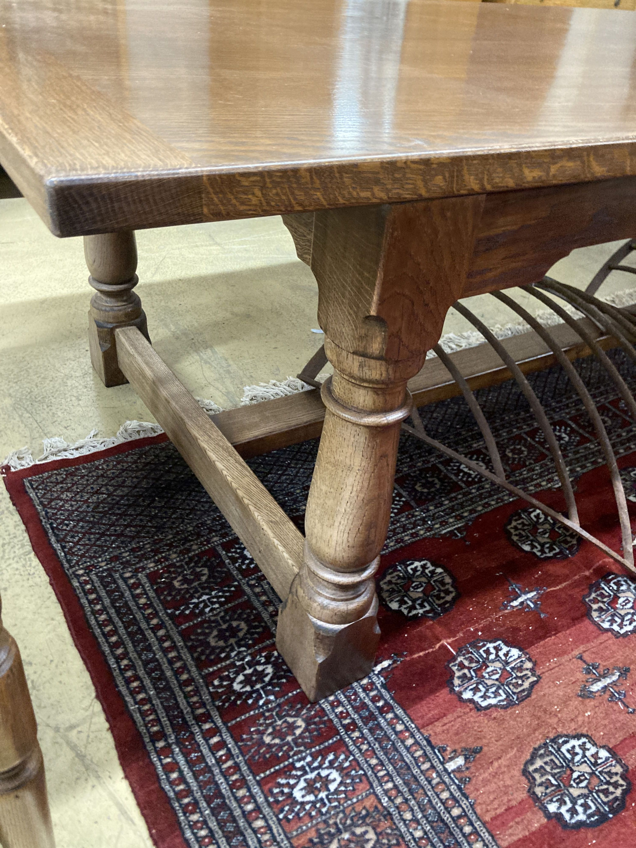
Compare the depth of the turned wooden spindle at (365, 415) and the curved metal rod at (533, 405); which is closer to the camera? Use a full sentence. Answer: Weighing the turned wooden spindle at (365, 415) against the curved metal rod at (533, 405) for camera distance, the nearer is the turned wooden spindle.
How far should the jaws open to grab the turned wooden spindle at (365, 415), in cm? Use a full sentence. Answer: Edge to edge, the turned wooden spindle at (365, 415) spans 9.2 centimetres.
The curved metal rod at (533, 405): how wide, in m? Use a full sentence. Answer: To grasp the curved metal rod at (533, 405), the gripper must open about 0.013 metres.
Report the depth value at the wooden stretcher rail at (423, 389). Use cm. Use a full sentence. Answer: The wooden stretcher rail at (423, 389) has a depth from the camera of 193.0 centimetres.
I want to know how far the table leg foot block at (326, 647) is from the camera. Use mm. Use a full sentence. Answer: The table leg foot block at (326, 647) is at a depth of 1431 millimetres.
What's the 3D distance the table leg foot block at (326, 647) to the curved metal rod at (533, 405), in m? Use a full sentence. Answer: distance from the table leg foot block at (326, 647) to the curved metal rod at (533, 405) is roughly 0.517 metres
